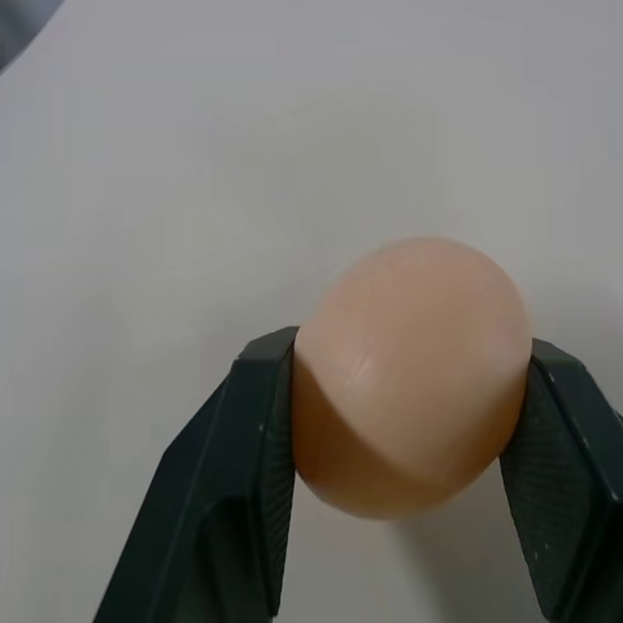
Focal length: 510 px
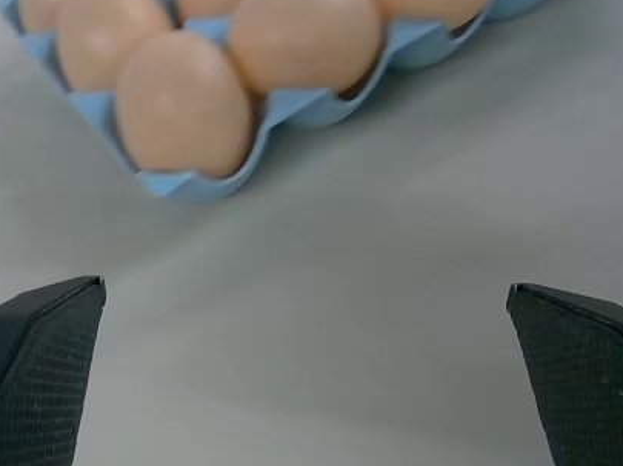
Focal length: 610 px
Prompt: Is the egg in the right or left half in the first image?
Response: right

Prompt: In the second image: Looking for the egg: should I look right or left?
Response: left

